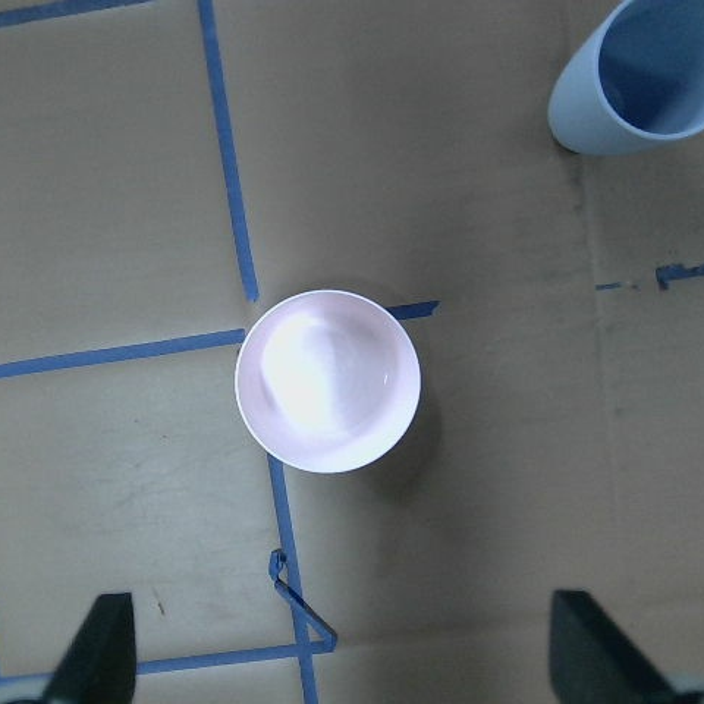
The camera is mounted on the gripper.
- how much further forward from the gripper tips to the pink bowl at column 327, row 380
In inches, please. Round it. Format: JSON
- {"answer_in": 13}
